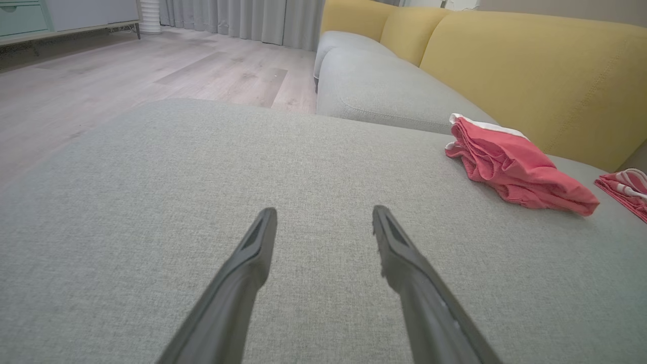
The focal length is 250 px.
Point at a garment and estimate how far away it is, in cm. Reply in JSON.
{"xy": [515, 166], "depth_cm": 27.7}
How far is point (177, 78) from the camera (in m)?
1.620
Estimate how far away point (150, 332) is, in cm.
15.1
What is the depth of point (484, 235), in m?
0.256
